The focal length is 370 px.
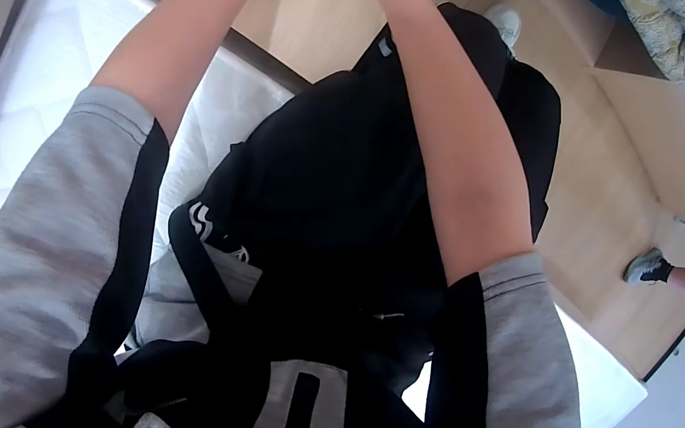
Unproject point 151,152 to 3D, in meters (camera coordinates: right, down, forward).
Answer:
(-0.100, -0.030, 0.174)

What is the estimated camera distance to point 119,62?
0.527ft

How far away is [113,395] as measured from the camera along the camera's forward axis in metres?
0.152

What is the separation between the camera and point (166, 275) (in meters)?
0.360

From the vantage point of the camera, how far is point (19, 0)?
10.56 inches

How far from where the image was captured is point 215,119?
374 millimetres

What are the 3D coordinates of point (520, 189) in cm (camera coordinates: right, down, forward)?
(11.6, -1.1, 22.0)

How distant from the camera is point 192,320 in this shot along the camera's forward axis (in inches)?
12.60

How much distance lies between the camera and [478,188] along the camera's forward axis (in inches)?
8.54

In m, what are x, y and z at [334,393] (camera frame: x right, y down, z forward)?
(0.000, 0.119, 0.225)

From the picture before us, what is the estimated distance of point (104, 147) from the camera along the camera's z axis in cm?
14.6

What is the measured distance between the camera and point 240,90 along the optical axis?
14.40 inches
